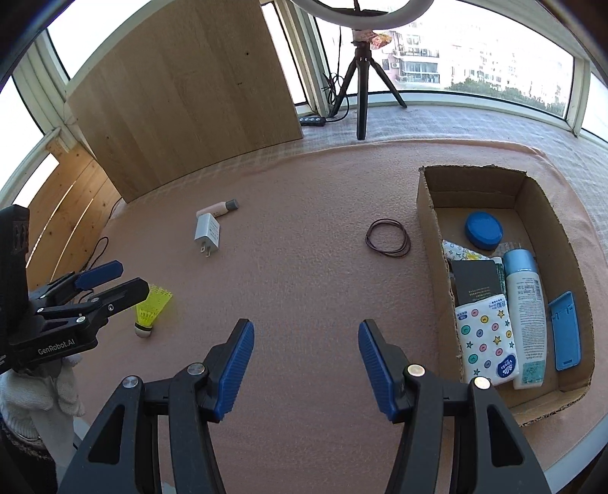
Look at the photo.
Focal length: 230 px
<question>Next: depth of the spot at 291,157 minus depth of the cardboard box seen at 429,212.
A) 44 millimetres
B) 91 millimetres
C) 189 millimetres
D) 389 millimetres</question>
<answer>C</answer>
<question>How far from the camera would you say the spot at 230,282 is?
A) 1014 millimetres
B) 150 millimetres
C) 284 millimetres
D) 536 millimetres</question>
<answer>C</answer>
<question>How far is the spot at 162,427 beyond the spot at 388,407 as seen from the camera?
A) 90 millimetres
B) 205 millimetres
C) 136 millimetres
D) 309 millimetres</question>
<answer>C</answer>
